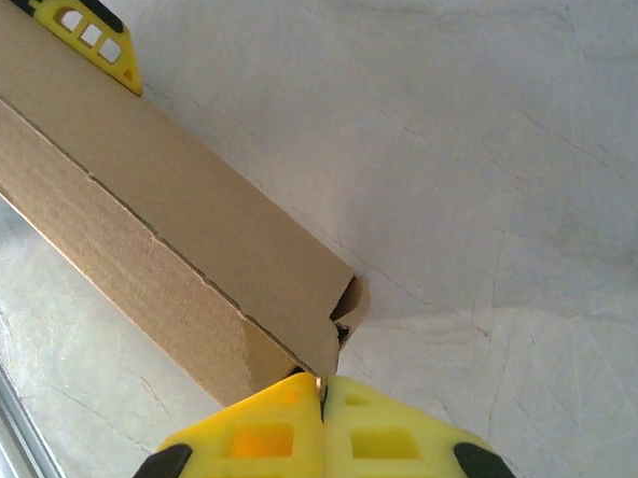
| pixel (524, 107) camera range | 240 millimetres |
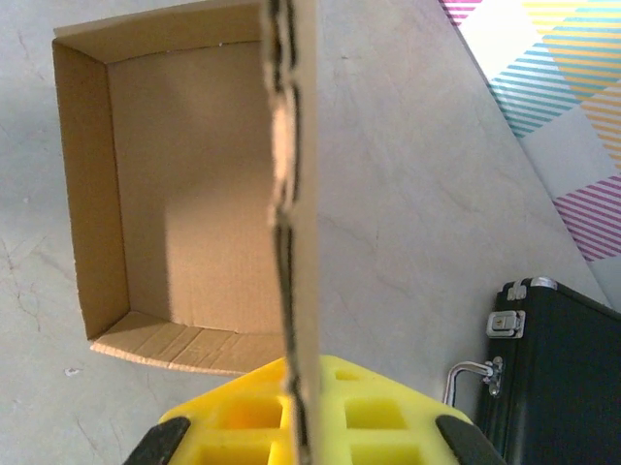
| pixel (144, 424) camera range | 278 millimetres |
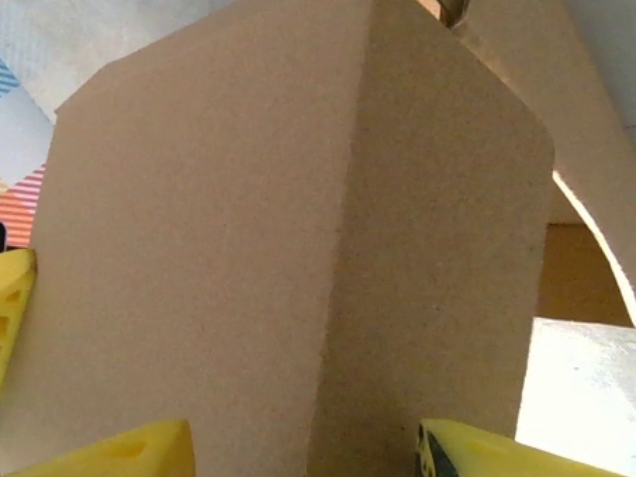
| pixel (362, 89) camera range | 94 millimetres |
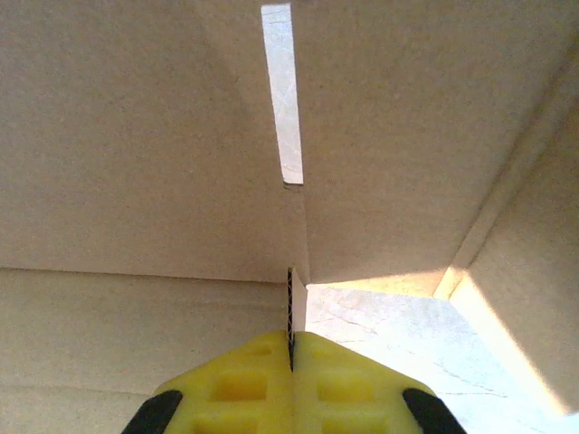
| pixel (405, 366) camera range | 202 millimetres |
